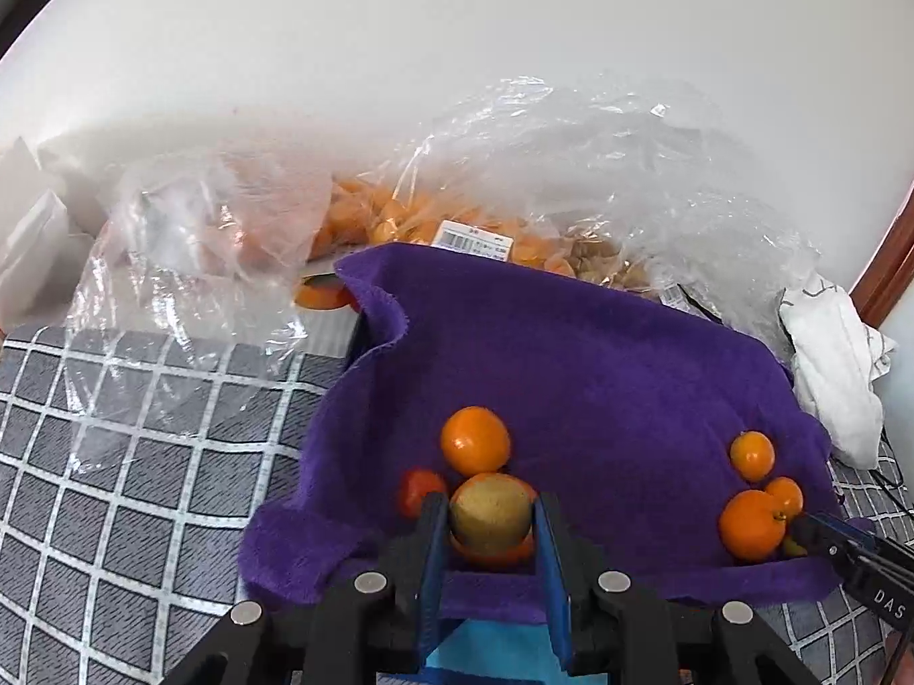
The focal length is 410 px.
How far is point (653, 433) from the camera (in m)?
0.247
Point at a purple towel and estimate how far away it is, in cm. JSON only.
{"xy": [624, 398], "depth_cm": 26.0}
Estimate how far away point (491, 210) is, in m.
0.306
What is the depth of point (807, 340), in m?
0.334
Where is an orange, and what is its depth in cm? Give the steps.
Pixel: (475, 441)
Endpoints: (440, 446), (508, 434)
Span in the image = √((508 − 440)² + (446 − 434)²) = 69 px
Physical span ≈ 3.1 cm
Depth = focal length × physical span / span in the image = 410 × 3.1 / 69 = 18.4 cm
